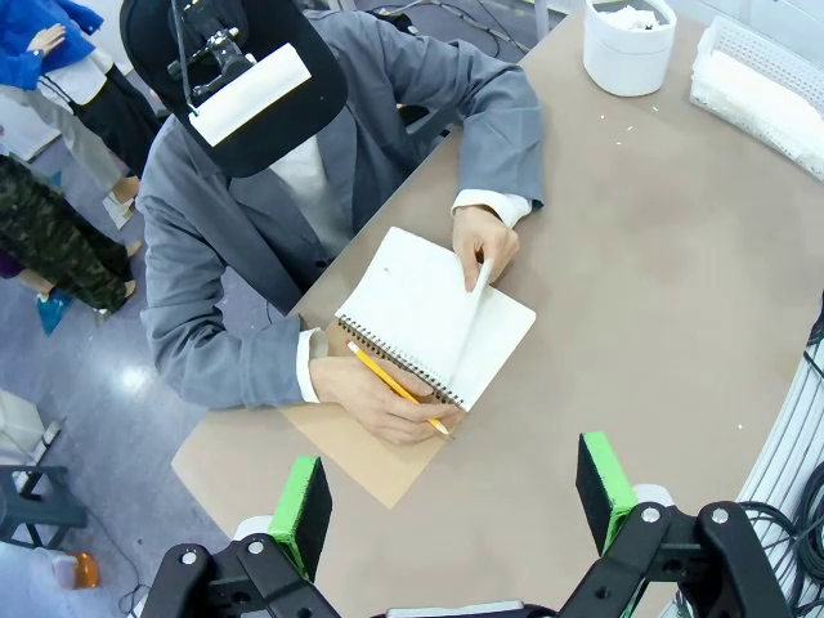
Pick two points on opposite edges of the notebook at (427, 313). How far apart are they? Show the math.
True span ≈ 21.2 cm
Endpoints: (366, 271), (502, 365)
Span in the image = sqrt((502 - 366)^2 + (365 - 271)^2) = 165 px
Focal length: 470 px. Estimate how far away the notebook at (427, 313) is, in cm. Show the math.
Distance from the camera = focal length * true span / span in the image = 470 * 21.2 / 165 = 60.4 cm
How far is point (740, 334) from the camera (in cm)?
47.5
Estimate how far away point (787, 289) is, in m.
0.476
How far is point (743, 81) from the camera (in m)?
0.596
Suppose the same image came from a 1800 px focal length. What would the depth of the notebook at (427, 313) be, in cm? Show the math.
Distance from the camera = focal length * true span / span in the image = 1800 * 21.2 / 165 = 231.3 cm
